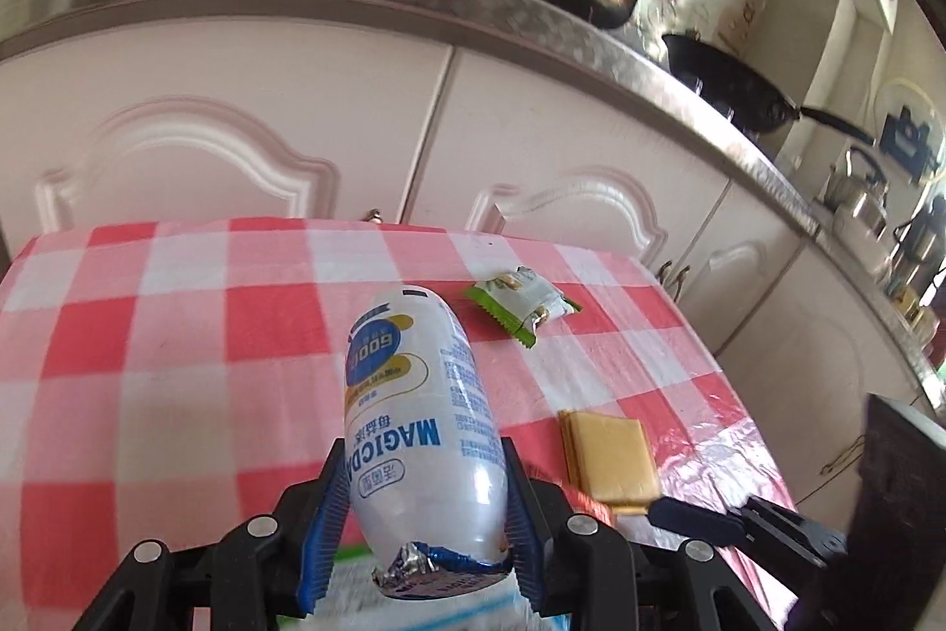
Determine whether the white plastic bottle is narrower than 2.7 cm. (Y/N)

N.

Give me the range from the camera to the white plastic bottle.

Roughly 8.8 cm.

